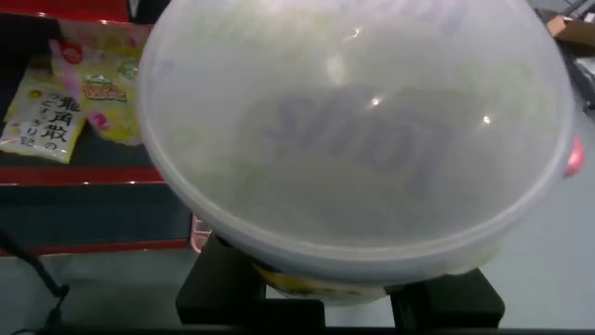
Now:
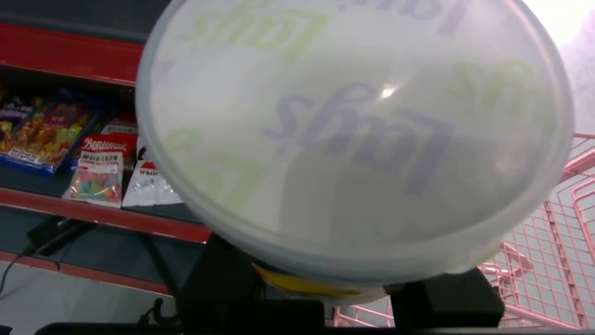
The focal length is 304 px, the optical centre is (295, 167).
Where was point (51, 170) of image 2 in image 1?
out of view
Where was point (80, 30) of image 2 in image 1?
out of view
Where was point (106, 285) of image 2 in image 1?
out of view
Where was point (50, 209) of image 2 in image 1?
out of view
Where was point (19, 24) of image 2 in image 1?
out of view
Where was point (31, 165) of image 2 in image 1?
out of view
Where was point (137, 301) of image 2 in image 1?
out of view
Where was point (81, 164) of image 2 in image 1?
out of view
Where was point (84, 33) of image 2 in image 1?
out of view
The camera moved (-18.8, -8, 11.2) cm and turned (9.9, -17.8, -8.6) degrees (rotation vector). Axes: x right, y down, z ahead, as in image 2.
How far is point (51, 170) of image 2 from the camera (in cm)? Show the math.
Match in image 1: out of view, so can't triangulate
Depth by eye ≈ 65.9 cm
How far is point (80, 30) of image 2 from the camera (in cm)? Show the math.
Match in image 1: out of view, so can't triangulate
Depth by eye ≈ 28.9 cm
